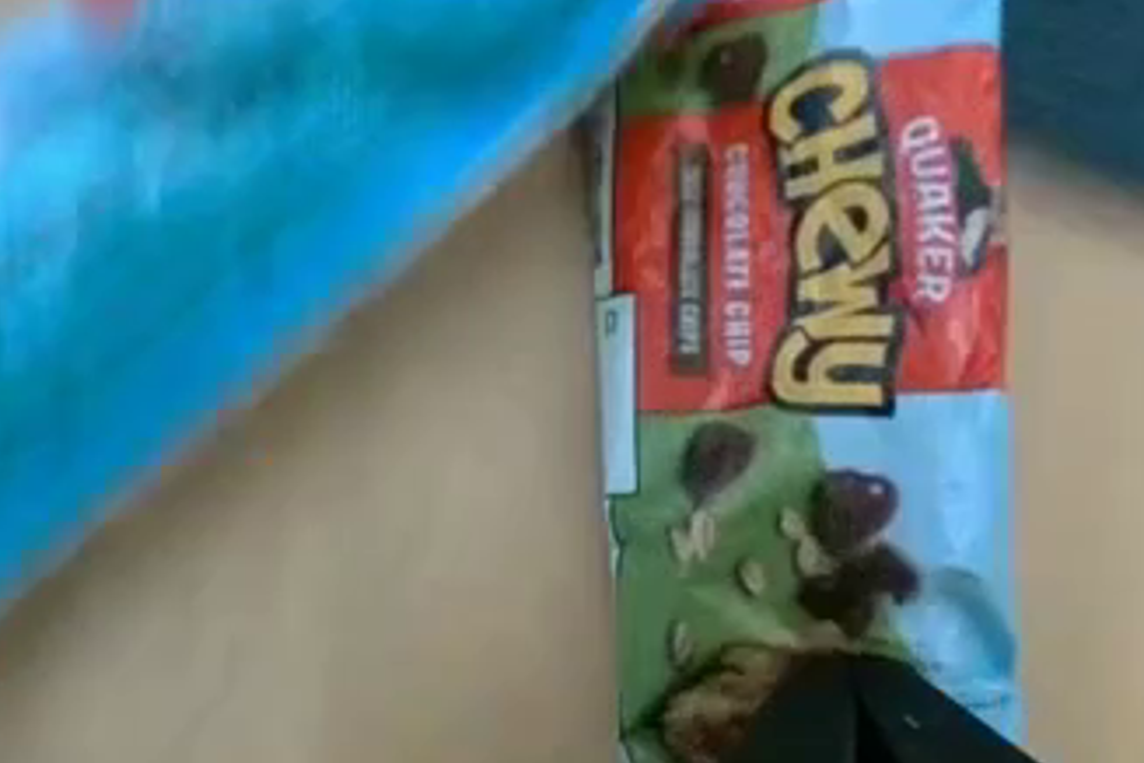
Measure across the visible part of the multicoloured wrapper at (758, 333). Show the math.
Real span ≈ 3.6 cm
Endpoints: (599, 337), (1005, 327)
Span in the image = √((1005 − 599)² + (337 − 327)²) = 406 px
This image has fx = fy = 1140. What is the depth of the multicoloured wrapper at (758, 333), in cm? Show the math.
Depth = focal length × real span / span in the image = 1140 × 3.6 / 406 = 10.1 cm
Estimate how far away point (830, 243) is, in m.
0.099
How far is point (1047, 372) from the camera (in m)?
0.111
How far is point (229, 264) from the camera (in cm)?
9.1
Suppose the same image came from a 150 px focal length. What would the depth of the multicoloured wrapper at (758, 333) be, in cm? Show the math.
Depth = focal length × real span / span in the image = 150 × 3.6 / 406 = 1.3 cm
